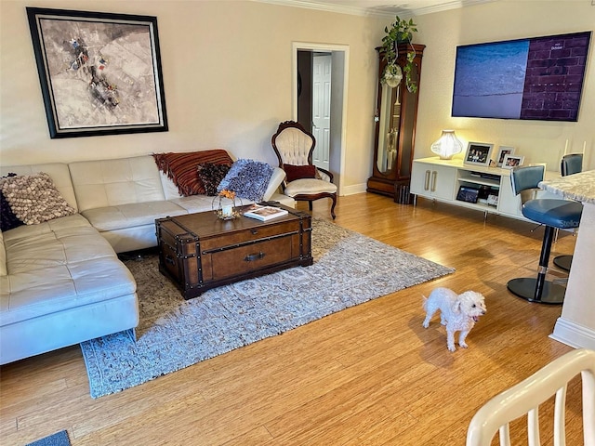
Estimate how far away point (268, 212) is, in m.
3.227
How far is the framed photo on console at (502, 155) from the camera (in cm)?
459.4
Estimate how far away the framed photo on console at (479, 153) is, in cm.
475.4
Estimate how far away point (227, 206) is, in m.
3.121
